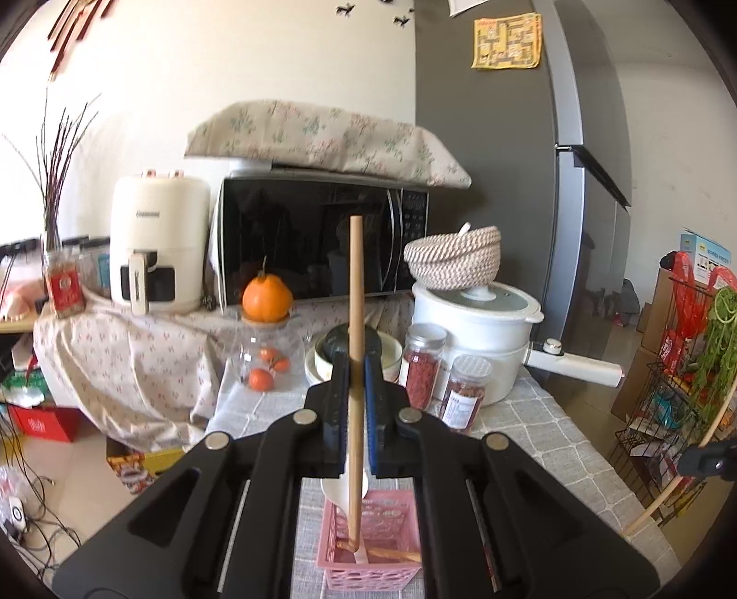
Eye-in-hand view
Estimate the camera's range to the spot at pixel (408, 220). Spell it out.
Answer:
Six hundred eleven millimetres.
Estimate the camera's range to the spot at pixel (489, 443). Spell it out.
Answer:
Sixty-three millimetres.
Estimate the camera's range to the spot at pixel (144, 155). Spell it out.
Answer:
Five hundred sixty-three millimetres.
Estimate the camera's range to the spot at pixel (588, 335). Spell it out.
Answer:
Six hundred forty-three millimetres.
Estimate the camera's range to the spot at pixel (136, 373). Spell it out.
Answer:
Four hundred fifteen millimetres.
Estimate the camera's range to the spot at pixel (425, 394). Spell it out.
Answer:
Three hundred ninety-seven millimetres.
Could you estimate how far the spot at pixel (420, 224) is from the camera? Spell it out.
Answer:
Six hundred twenty-nine millimetres.
Tell me the distance between the spot at pixel (425, 394) and the spot at pixel (136, 373). Spell it out.
Answer:
Five hundred thirty-seven millimetres.
